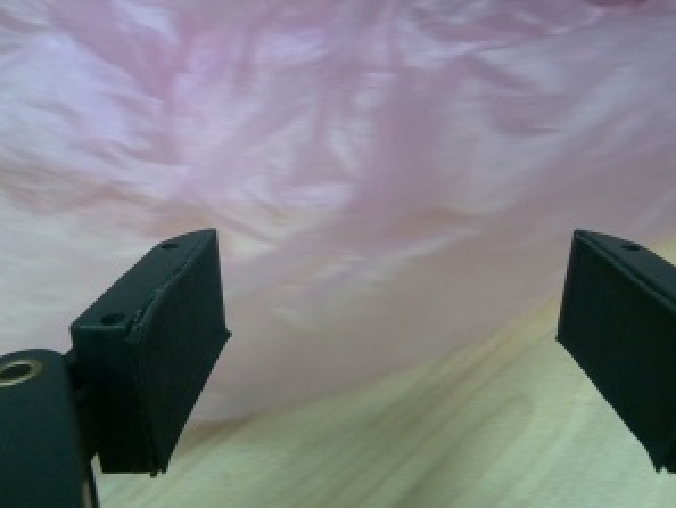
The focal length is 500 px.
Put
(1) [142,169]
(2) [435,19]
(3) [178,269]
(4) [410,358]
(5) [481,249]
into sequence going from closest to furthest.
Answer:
(3) [178,269]
(4) [410,358]
(5) [481,249]
(1) [142,169]
(2) [435,19]

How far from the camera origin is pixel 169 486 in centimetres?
12.9

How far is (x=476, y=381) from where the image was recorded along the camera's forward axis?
0.141 meters

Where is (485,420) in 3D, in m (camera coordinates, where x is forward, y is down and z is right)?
(0.134, 0.046, 0.041)

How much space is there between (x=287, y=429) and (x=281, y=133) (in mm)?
118

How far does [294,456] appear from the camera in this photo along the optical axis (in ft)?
0.431

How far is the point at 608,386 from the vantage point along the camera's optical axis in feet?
0.276

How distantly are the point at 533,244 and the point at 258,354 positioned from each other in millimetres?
101

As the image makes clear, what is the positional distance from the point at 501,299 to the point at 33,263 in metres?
0.162

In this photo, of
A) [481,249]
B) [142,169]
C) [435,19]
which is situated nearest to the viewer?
[481,249]

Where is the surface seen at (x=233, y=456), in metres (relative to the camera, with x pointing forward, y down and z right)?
(0.132, 0.054, -0.028)

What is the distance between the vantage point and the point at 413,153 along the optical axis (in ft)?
0.624

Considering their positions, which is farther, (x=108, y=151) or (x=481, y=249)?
(x=108, y=151)

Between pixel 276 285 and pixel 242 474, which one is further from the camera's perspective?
pixel 276 285

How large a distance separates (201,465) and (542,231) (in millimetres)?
134

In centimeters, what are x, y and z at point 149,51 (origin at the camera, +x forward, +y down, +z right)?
(23.2, -9.4, -8.8)

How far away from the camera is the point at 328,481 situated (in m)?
0.127

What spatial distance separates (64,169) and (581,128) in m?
0.205

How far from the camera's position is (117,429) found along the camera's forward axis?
2.88 inches

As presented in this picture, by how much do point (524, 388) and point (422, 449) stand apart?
35 mm

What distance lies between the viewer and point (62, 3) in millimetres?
239

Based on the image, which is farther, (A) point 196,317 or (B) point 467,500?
(B) point 467,500

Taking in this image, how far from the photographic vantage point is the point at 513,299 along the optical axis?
0.158 m
